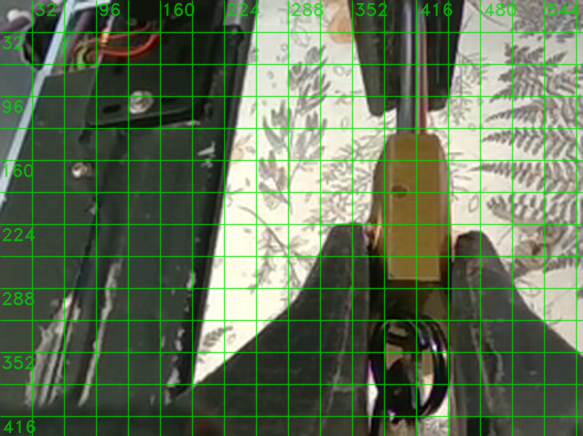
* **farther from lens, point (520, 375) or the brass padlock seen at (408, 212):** The brass padlock seen at (408, 212)
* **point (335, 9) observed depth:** 21.0 inches
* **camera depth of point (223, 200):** 18.8 inches
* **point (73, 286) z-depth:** 18.7 inches
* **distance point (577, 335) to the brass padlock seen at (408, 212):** 10.4 inches
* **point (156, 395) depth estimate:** 16.8 inches
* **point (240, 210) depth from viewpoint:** 18.5 inches
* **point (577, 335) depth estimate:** 14.6 inches
